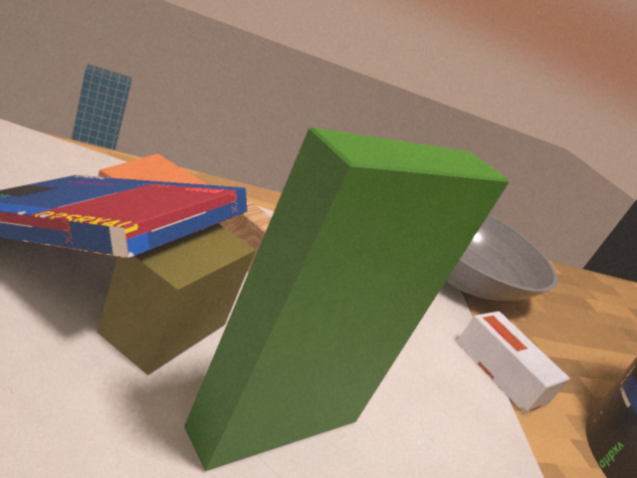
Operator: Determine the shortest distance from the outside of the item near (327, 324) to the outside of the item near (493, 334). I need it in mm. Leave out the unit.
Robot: 112
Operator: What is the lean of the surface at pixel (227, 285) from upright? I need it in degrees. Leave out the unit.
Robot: 0
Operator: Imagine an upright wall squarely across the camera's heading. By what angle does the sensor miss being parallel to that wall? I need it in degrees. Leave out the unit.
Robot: 27
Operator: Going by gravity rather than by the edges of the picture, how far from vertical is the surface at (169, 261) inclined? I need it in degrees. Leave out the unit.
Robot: 90
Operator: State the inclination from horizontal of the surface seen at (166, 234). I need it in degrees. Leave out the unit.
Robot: 62
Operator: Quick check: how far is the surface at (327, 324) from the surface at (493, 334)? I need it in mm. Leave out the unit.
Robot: 173
